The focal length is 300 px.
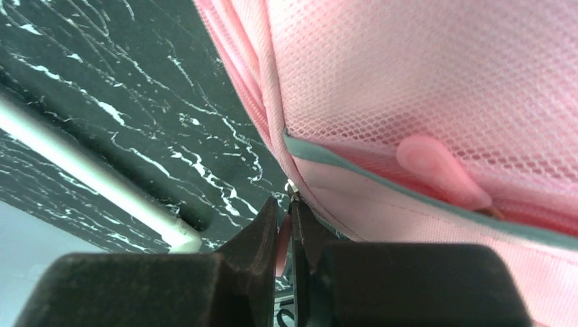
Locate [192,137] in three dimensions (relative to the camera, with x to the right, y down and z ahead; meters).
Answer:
(-0.090, -0.026, 0.273)

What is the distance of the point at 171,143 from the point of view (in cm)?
28.5

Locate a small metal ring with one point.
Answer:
(291, 185)

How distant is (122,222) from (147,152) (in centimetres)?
20.0

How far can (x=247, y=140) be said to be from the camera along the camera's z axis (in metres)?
0.260

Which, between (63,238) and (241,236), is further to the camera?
(63,238)

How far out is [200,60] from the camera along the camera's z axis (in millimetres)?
212

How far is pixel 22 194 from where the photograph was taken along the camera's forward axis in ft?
1.484

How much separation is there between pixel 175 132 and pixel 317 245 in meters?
0.226

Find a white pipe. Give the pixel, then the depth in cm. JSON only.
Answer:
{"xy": [88, 174], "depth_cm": 30.8}

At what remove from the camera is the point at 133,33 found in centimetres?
20.7

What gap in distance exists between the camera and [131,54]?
221 millimetres

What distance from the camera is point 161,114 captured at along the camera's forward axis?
0.259 m

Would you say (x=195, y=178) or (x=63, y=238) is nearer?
(x=195, y=178)

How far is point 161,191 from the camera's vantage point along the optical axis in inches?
13.97

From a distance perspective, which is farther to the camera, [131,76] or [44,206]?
[44,206]

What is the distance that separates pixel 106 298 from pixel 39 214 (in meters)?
0.621

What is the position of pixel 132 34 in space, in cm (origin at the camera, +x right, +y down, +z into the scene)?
(-11.2, -9.4, 20.8)

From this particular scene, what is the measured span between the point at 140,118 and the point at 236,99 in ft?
0.342
